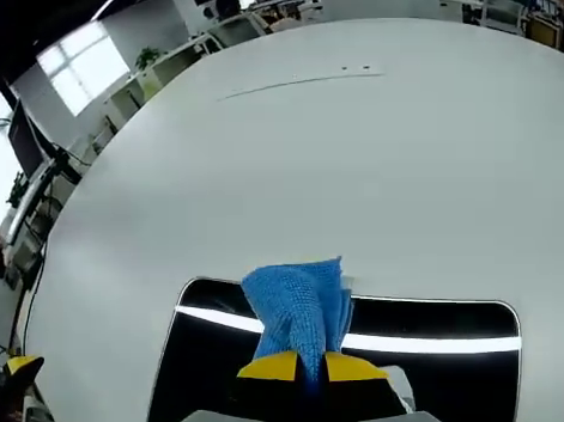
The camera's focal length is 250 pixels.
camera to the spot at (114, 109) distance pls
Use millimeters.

3528 mm

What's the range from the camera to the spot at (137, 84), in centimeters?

345.8 cm

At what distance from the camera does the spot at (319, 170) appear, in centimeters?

22.0 cm

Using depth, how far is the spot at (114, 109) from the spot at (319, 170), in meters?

4.863 m

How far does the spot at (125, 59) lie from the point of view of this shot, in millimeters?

3479 mm

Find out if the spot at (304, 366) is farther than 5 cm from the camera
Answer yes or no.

yes

